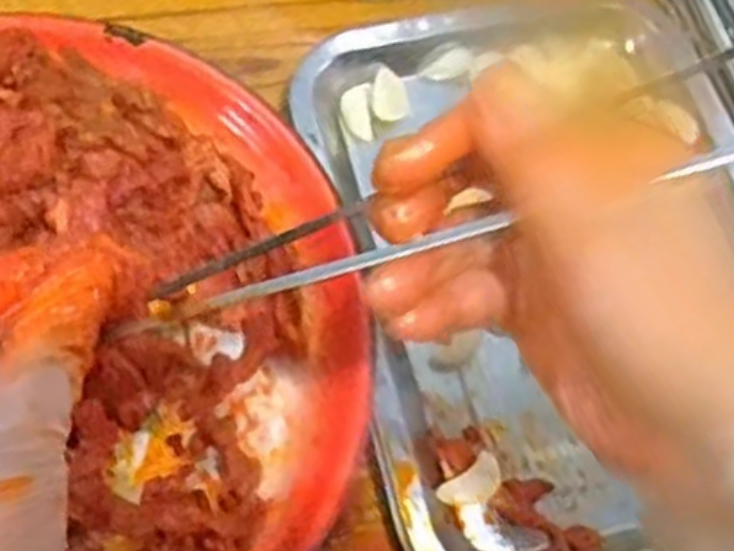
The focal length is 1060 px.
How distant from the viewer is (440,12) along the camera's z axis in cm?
51.0

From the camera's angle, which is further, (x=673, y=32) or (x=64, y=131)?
(x=673, y=32)

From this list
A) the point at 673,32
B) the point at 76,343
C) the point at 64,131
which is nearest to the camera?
the point at 76,343

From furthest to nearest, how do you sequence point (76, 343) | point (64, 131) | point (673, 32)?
1. point (673, 32)
2. point (64, 131)
3. point (76, 343)

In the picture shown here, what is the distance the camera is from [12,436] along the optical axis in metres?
0.24

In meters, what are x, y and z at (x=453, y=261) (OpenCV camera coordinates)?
(0.024, -0.004, 0.296)

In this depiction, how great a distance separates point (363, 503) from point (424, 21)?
0.23m

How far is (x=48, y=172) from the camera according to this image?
0.38 metres

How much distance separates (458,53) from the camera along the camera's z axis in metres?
0.50

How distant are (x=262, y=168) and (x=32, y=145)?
4.15 inches

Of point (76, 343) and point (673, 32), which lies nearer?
point (76, 343)

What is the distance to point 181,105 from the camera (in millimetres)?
457

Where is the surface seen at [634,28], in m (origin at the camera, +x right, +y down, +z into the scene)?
(0.123, -0.115, 0.491)

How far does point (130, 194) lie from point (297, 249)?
75mm

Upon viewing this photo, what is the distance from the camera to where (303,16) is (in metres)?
0.51

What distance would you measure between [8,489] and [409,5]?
0.34m

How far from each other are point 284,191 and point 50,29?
12.6 cm

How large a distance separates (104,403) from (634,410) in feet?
0.67

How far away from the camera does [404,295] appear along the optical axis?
0.28 meters

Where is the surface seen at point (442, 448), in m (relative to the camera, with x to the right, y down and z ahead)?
(0.028, 0.066, 0.418)

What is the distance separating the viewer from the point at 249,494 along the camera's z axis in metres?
0.40

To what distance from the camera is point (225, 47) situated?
19.48 inches
